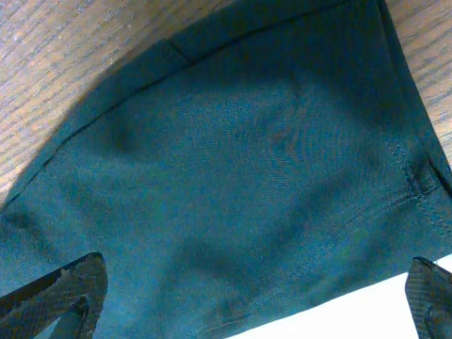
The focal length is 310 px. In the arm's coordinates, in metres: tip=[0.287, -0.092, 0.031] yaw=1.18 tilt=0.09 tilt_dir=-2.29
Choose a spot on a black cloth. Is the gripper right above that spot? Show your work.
Black cloth: at (243, 168)
Spot straight below the gripper: (264, 208)
Offset right in the picture ≈ -0.009 m
Offset up in the picture ≈ 0.019 m
Picture right, in the arm's axes = (cos(yaw), sin(yaw)) = (cos(1.18), sin(1.18)) = (0.381, 0.925)
Picture up, in the arm's axes = (-sin(yaw), cos(yaw)) = (-0.925, 0.381)
Move = offset right × picture right + offset up × picture up = -0.009 × (0.381, 0.925) + 0.019 × (-0.925, 0.381) = (-0.021, -0.001) m
Goal = tip + move = (0.287, -0.092) + (-0.021, -0.001) = (0.266, -0.093) m
Length of the move = √((-0.021)² + (-0.001)²) = 0.021 m
Lined up (within 0.02 m)? 0.021 ≥ 0.02, so no
